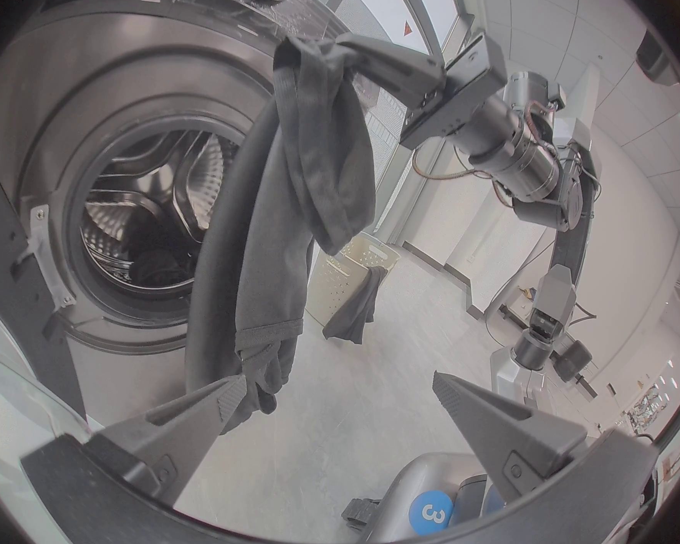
Seen from the camera, the cream laundry basket seen at x=343, y=277 lies at a depth of 71 cm.
Measured in 3D, the distance from the cream laundry basket seen at x=343, y=277 to the dark cloth seen at x=358, y=313 is 14 cm.
The dark cloth seen at x=358, y=313 appears at a camera distance of 73 cm.
From where the picture was taken, the spot at pixel x=457, y=361 is about 99 cm away.
The camera sees the garment seen at x=305, y=174 at a depth of 10 cm.
Between the spot at pixel x=360, y=369 and the spot at pixel x=423, y=263, the lens is nearest to the spot at pixel x=360, y=369.
The spot at pixel x=353, y=429 is at a depth of 52 cm.
